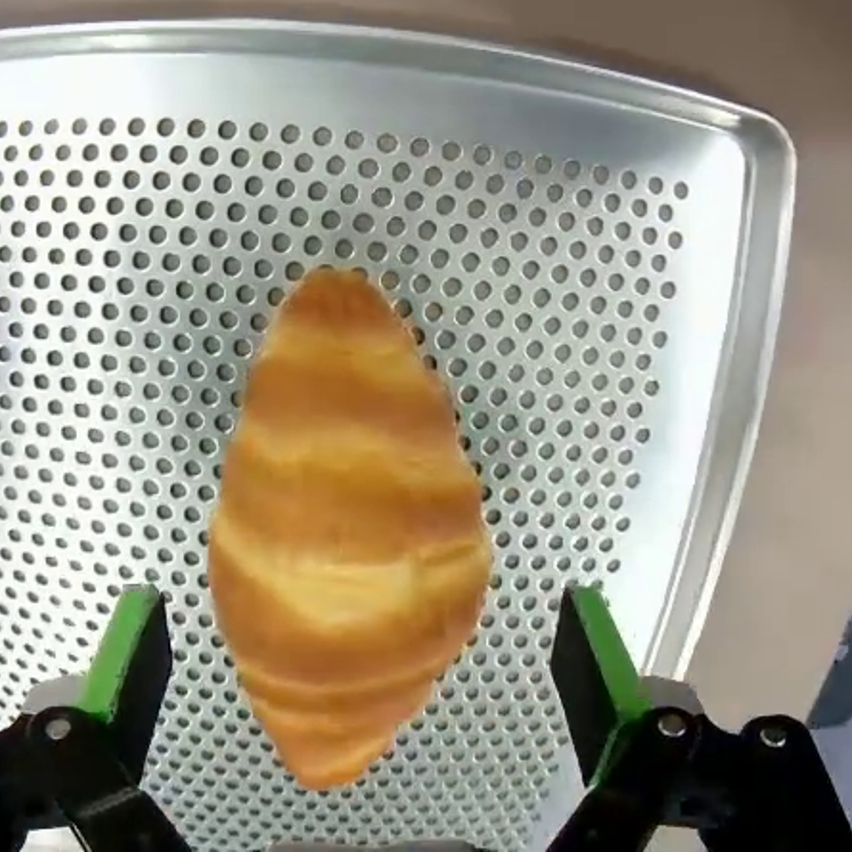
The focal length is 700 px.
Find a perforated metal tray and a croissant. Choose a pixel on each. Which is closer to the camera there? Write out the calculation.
Perforated metal tray: pixel (29, 240), depth: about 17.0 cm
Croissant: pixel (349, 563), depth: about 14.2 cm
Depths: 14.2 < 17.0
Closer: croissant
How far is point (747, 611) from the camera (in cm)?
20.7
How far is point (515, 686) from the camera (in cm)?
20.8
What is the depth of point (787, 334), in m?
0.183
